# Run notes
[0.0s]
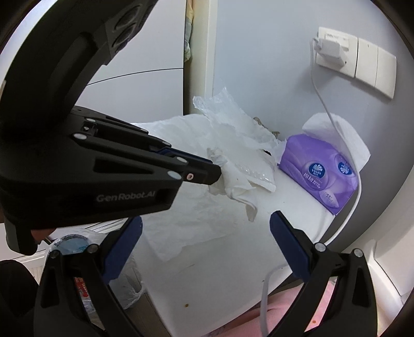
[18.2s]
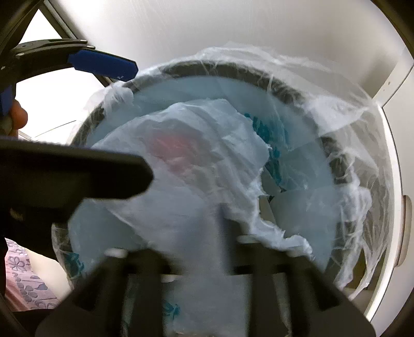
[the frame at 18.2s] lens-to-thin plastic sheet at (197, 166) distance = 93mm
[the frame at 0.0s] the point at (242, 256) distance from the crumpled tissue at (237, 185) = 73mm
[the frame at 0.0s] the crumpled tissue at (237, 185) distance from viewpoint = 124mm
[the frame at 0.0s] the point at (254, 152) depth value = 227mm
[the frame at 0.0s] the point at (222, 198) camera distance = 194mm
